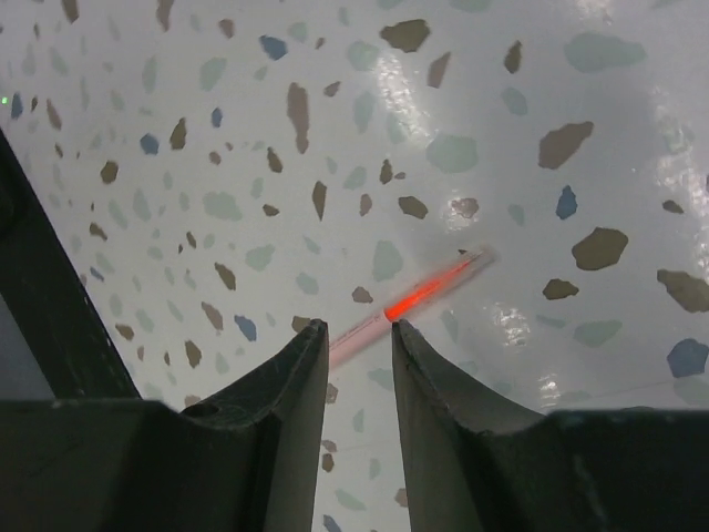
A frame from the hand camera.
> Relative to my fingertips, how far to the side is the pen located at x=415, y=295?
25 millimeters right
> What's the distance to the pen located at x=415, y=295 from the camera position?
approximately 199 millimeters
